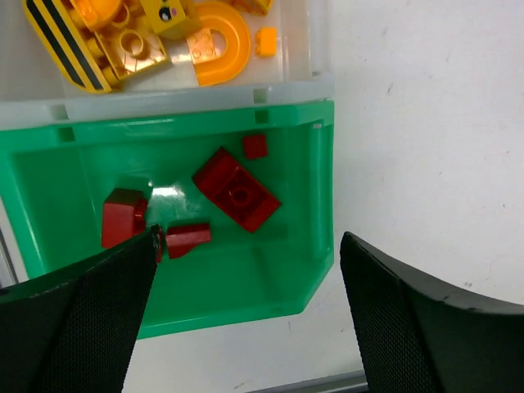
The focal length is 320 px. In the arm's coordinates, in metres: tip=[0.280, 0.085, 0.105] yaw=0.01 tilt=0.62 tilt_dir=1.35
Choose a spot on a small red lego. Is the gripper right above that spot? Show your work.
Small red lego: pixel (223, 179)
Spot straight below the gripper: (236, 194)
Gap right in the picture ≈ -0.008 m
Gap up in the picture ≈ 0.009 m
Picture right, in the arm's axes = (cos(yaw), sin(yaw)) = (cos(0.01), sin(0.01)) = (1.000, 0.010)
Picture up, in the arm's axes = (-sin(yaw), cos(yaw)) = (-0.010, 1.000)
Move = gap right × picture right + gap up × picture up = -0.008 × (1.000, 0.010) + 0.009 × (-0.010, 1.000) = (-0.008, 0.009) m
New position = tip + move = (0.280, 0.085) + (-0.008, 0.009) = (0.272, 0.094) m
Distance to move = √((-0.008)² + 0.009²) = 0.012 m
Lined up (within 0.02 m)? 0.012 < 0.02, so yes
